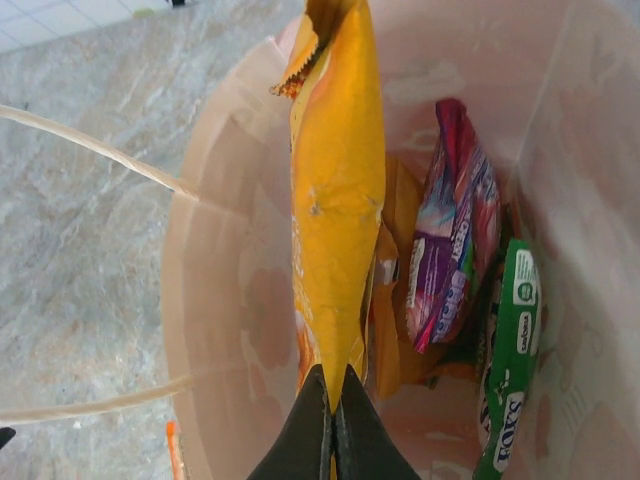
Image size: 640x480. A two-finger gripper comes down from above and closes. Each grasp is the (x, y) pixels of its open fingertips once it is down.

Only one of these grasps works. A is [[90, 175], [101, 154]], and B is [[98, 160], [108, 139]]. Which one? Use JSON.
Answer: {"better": "B", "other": "finger_hits_object"}

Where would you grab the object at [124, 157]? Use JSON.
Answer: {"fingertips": [[106, 166], [110, 137]]}

